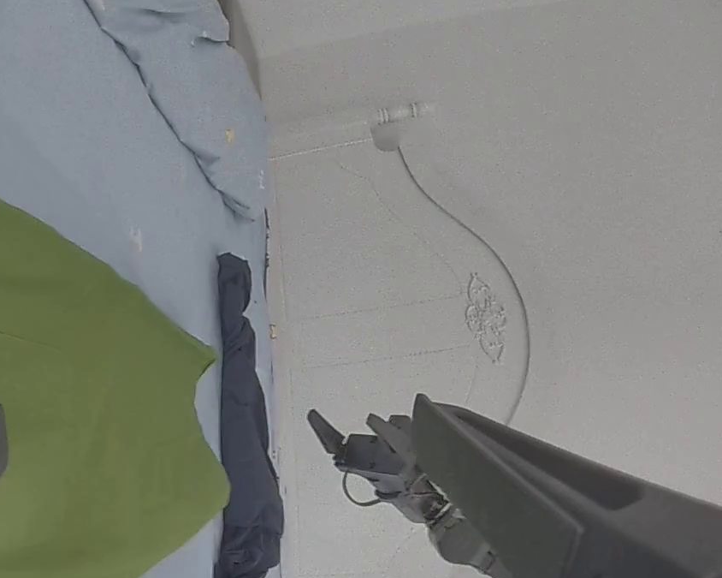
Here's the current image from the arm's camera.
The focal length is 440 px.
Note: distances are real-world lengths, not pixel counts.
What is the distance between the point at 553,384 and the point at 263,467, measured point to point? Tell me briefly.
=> approx 30.1 inches
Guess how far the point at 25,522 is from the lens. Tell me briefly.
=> Roughly 7.6 inches.
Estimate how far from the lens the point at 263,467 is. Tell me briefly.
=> Around 26.3 inches.
